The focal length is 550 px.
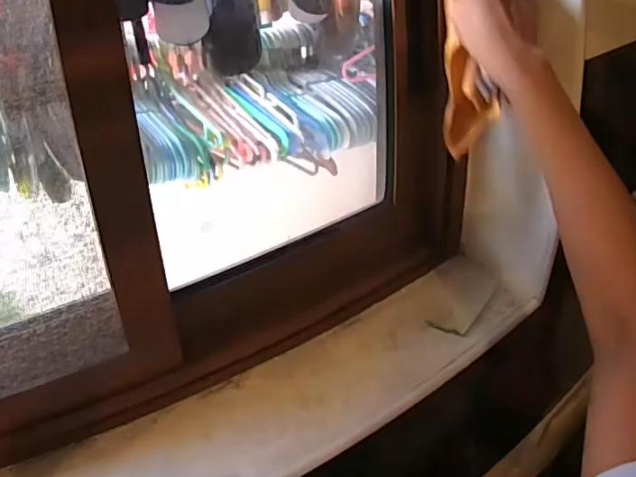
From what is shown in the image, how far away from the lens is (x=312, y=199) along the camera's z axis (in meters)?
1.01

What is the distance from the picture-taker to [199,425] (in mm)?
440

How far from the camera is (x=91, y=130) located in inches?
12.70

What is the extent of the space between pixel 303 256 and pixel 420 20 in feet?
0.82

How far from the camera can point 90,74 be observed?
0.31 meters

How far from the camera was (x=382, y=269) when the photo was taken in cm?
58.3

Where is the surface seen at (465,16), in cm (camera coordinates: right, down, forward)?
(12.1, -16.6, 39.7)

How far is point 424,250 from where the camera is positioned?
0.61 m

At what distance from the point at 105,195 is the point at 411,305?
0.35 m

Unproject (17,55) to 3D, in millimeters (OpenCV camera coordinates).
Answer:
(-179, -109, 283)

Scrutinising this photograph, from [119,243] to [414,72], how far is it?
12.54 inches

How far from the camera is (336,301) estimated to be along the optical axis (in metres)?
0.55

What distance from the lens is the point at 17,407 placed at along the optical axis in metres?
0.37

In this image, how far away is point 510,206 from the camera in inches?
22.49

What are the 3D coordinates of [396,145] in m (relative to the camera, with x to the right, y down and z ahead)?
(0.079, -0.090, 0.541)

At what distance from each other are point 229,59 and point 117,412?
1.018ft
